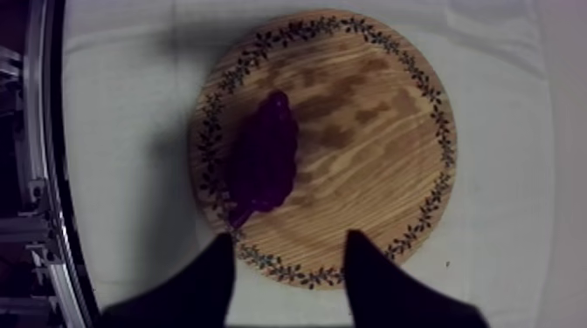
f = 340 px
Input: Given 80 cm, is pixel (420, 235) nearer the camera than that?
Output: yes
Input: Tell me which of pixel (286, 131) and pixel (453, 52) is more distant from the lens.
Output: pixel (453, 52)
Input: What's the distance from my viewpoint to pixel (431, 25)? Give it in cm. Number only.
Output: 37.1
